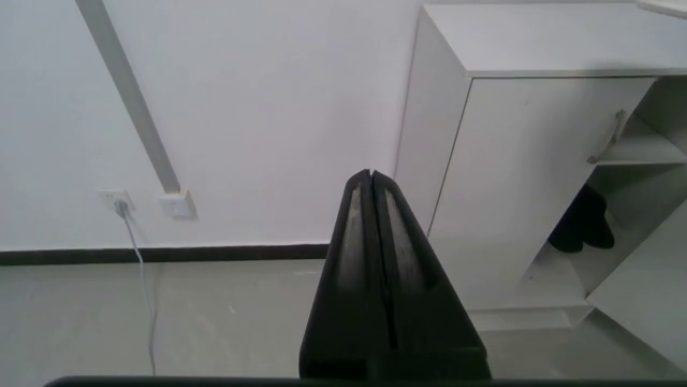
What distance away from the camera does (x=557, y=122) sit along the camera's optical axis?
1.376 feet

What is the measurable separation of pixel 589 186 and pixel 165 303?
1.045 m

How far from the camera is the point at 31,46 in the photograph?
1.892 ft

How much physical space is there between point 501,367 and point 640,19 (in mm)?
728

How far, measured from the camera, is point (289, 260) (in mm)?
998

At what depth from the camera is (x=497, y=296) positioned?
0.743 metres

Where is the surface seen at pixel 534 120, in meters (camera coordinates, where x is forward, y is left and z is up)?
(0.415, -0.228, 0.092)

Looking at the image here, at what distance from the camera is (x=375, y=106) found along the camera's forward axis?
676 mm

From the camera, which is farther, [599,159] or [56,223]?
[56,223]

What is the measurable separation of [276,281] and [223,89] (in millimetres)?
531

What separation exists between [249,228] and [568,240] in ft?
2.356

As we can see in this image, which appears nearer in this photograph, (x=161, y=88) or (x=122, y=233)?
(x=161, y=88)

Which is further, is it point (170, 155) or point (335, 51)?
point (170, 155)

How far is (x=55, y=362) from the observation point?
2.677 feet

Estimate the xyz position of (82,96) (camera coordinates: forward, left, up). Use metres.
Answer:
(0.640, 0.477, 0.187)

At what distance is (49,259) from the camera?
0.964 m

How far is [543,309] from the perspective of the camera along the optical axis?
0.876 m
